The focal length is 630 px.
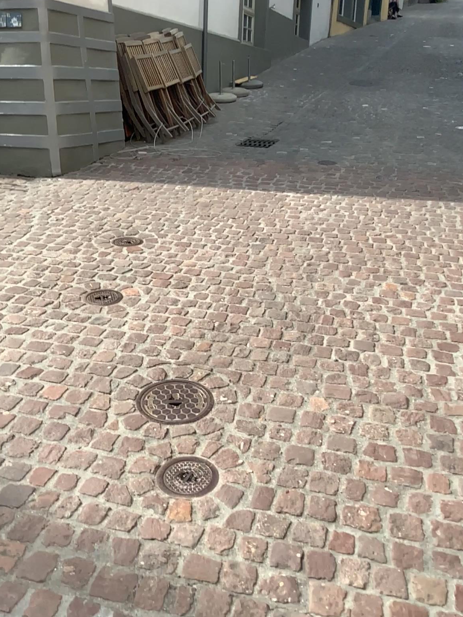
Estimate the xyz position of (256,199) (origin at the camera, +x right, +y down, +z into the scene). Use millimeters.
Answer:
(192, -856, 4972)

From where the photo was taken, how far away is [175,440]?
2.23m

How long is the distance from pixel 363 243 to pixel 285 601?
276 cm

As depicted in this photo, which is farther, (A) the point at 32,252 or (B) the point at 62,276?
(A) the point at 32,252

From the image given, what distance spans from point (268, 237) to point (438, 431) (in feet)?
6.75

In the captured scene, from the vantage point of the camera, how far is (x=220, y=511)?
75.9 inches

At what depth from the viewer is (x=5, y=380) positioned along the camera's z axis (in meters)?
2.49

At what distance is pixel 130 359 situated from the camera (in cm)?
269

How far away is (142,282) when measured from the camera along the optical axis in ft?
11.1

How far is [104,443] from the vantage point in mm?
2189

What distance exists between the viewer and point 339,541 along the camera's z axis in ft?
6.04

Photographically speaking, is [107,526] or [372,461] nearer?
[107,526]

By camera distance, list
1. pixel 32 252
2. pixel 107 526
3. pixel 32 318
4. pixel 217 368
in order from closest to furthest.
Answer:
pixel 107 526, pixel 217 368, pixel 32 318, pixel 32 252

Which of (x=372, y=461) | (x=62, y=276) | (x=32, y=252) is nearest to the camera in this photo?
(x=372, y=461)

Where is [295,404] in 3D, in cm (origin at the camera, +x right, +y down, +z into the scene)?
(24, 37, 245)

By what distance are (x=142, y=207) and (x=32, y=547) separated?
324 centimetres

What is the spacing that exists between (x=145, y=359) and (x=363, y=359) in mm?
942

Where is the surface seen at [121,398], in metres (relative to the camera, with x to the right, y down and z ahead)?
(-0.42, 0.35, 2.43)

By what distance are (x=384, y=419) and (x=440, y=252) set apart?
189 centimetres

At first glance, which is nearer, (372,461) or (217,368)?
(372,461)

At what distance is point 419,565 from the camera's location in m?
1.78

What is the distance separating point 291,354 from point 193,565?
1220mm

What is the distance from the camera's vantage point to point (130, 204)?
4745 mm
